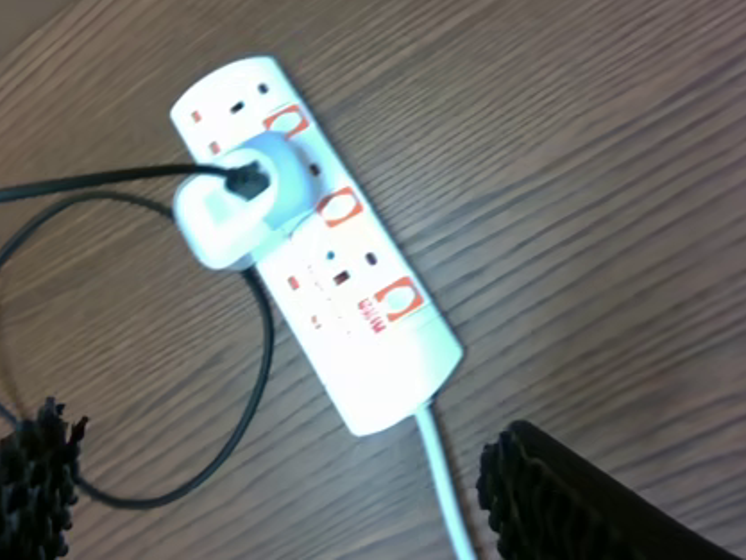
What lateral offset separates the white plug at (233,226) from the gripper's fingertips? In mm, please. A rough figure will do. Tell me briefly.
Looks like 31 mm left.
How far does the arm still need to advance before the fingertips are even with the white plug at (233,226)? In mm, please. A rough figure will do. Tell me briefly.
Approx. 182 mm.
